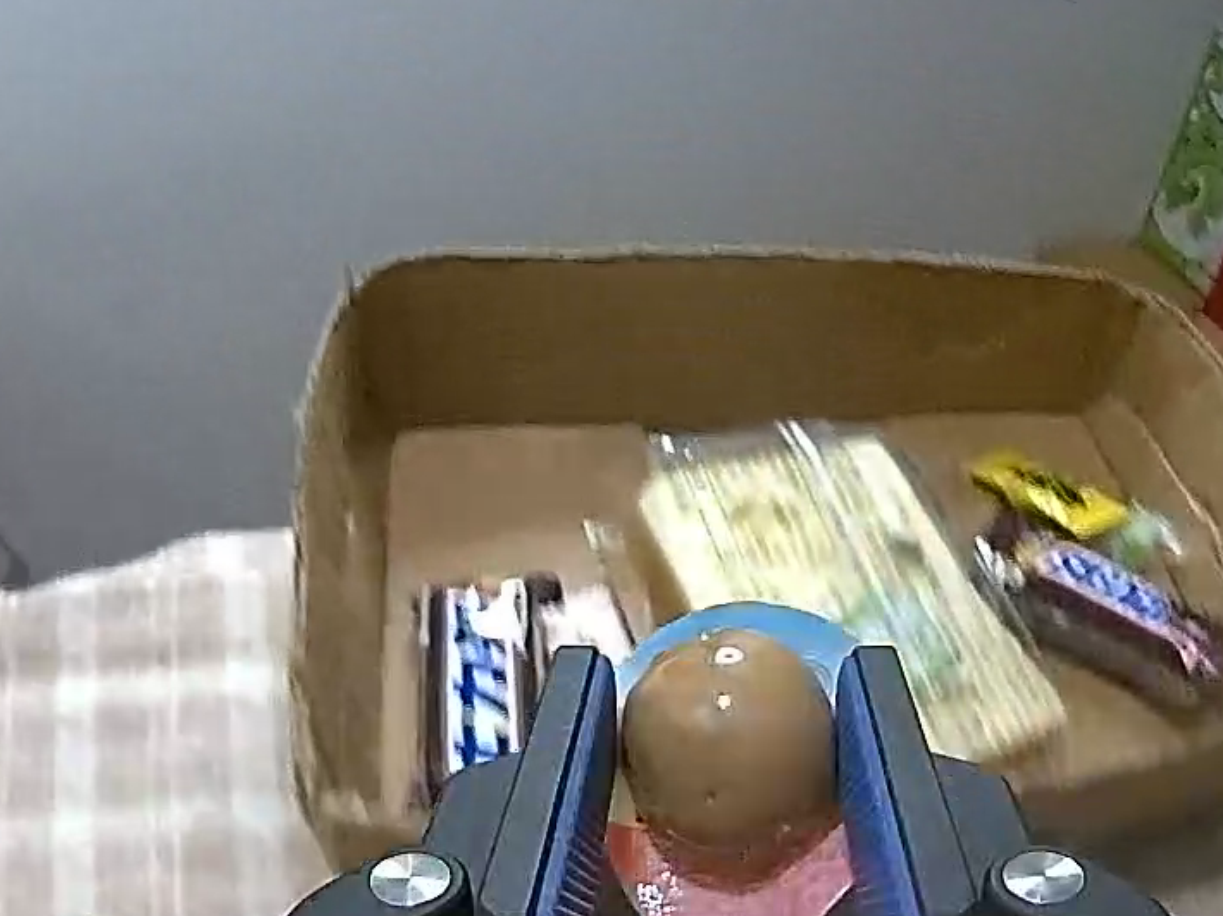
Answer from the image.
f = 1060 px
Moving the brown ball-shaped candy over to the cardboard box seen at <483, 398> requires a horizontal shift in the frame to the left.
the depth move for the cardboard box seen at <483, 398> to reach the brown ball-shaped candy, relative to the camera, is closer
Sliding the brown ball-shaped candy over to the cardboard box seen at <483, 398> would move it in the image in this vertical direction: up.
